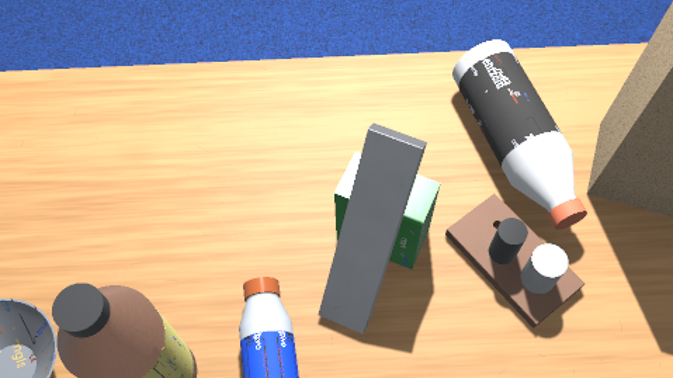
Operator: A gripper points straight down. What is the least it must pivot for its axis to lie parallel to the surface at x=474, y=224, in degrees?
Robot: 90
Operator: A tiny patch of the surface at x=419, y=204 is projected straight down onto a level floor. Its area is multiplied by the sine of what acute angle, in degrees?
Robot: 90
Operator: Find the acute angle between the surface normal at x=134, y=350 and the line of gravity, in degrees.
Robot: 60
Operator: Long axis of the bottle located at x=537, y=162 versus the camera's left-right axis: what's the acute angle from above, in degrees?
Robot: 70
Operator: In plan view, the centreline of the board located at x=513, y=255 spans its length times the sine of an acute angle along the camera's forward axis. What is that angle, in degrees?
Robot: 52
